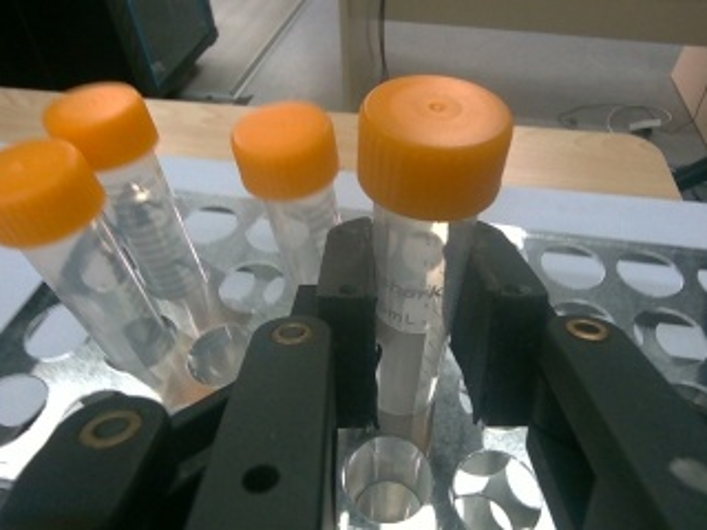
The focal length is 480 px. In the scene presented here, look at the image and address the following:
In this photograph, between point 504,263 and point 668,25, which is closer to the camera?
point 504,263

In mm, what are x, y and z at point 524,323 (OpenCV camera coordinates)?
(27, 9, 76)

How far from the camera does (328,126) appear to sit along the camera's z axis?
0.10m

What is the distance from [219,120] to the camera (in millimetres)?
382

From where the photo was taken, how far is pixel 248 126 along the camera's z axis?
9.9 centimetres

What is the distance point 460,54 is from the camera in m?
1.95

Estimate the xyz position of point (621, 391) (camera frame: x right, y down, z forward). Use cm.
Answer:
(3.4, 1.6, 5.9)

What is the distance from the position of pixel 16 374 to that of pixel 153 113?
0.31 meters

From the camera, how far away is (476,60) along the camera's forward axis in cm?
190.4

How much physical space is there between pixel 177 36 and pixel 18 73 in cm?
52.7

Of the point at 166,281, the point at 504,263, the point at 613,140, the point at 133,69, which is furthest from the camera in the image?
the point at 133,69

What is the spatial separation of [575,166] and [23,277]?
13.36 inches

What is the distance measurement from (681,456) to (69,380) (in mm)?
131

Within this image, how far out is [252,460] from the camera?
0.05 meters

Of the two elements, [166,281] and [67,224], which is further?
[166,281]

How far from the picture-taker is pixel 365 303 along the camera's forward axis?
0.250 feet

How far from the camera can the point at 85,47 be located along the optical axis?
4.239ft
